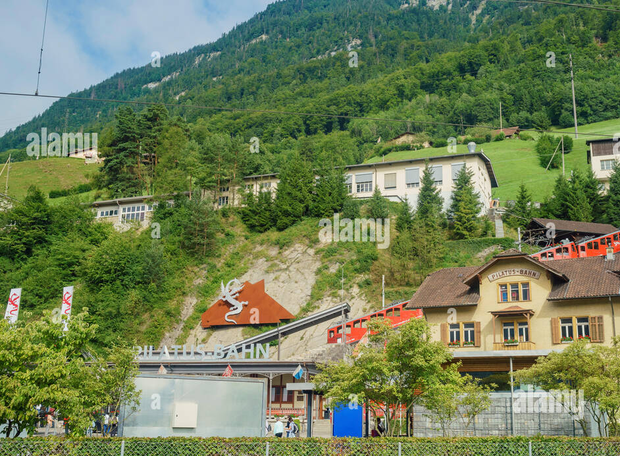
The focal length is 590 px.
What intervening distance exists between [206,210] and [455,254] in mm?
28234

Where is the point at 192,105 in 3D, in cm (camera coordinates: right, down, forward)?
(-327, -341, 1701)

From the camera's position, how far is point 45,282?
216 feet

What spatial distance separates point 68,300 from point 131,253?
20.8m

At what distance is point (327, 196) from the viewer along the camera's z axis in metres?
70.1

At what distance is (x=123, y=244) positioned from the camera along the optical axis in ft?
223

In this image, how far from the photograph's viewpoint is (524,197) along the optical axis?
67068 millimetres

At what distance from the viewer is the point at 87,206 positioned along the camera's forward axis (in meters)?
80.2

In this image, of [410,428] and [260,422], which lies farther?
[410,428]

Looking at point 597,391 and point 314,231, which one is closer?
point 597,391

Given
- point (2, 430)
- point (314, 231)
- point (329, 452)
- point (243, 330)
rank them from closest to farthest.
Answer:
point (329, 452) → point (2, 430) → point (243, 330) → point (314, 231)

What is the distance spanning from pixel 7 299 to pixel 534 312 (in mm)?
55389

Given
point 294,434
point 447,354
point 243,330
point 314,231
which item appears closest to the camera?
point 447,354

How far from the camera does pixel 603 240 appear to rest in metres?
49.8

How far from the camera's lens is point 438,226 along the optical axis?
6226 centimetres

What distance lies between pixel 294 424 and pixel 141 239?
155 ft

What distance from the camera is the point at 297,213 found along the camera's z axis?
69.8 meters

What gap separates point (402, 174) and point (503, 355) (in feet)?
137

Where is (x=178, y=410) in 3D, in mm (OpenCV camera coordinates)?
(-3740, 5210, 16835)

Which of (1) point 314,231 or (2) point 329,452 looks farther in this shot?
(1) point 314,231

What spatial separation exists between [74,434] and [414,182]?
61398mm

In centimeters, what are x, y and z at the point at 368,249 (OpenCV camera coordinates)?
(628, 227, 6290)

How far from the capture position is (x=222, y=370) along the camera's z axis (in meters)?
41.9
